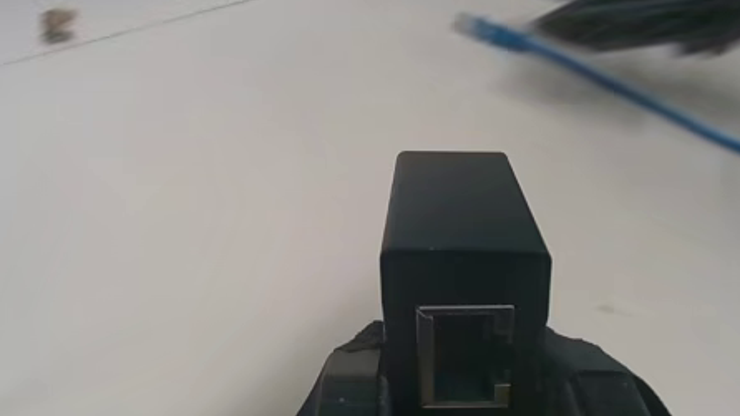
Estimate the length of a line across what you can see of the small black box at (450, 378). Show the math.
Actual size ≈ 1.8 cm
Edges: (389, 378), (538, 378)
Size in the image = 538 − 389 = 149 px
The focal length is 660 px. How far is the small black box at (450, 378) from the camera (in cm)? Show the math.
Distance from the camera = focal length × actual size / size in the image = 660 × 1.8 / 149 = 8.0 cm
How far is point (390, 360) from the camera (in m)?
0.080
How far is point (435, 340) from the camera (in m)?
0.079
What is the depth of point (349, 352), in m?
0.086
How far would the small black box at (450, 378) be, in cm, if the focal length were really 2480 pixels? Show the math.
Distance from the camera = focal length × actual size / size in the image = 2480 × 1.8 / 149 = 30.0 cm
